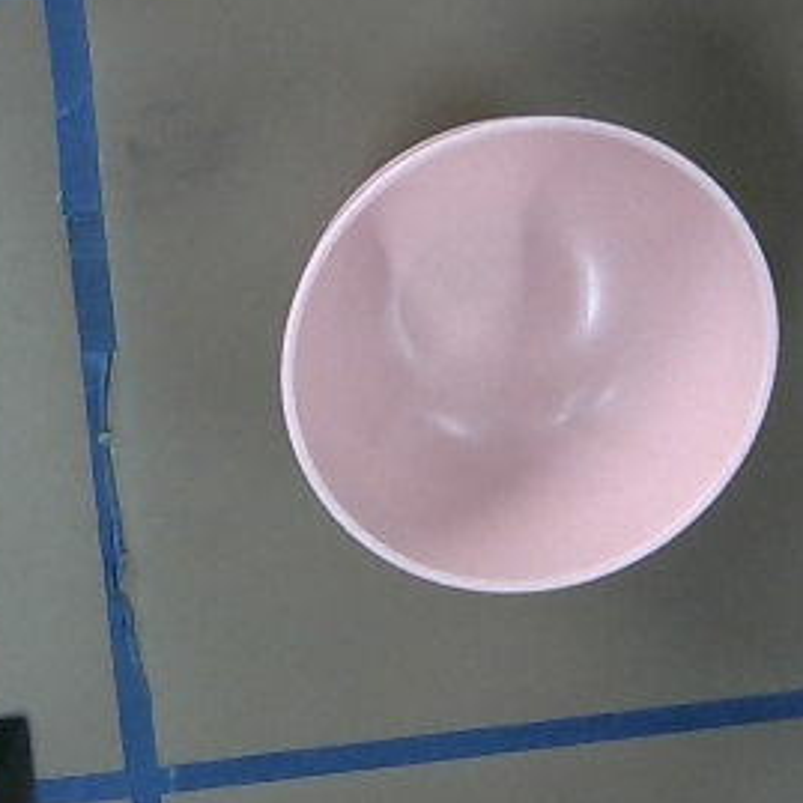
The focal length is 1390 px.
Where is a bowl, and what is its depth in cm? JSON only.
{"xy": [532, 335], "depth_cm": 37.7}
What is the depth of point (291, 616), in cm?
40.1
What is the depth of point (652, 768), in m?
0.43
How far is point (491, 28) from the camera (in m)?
0.36
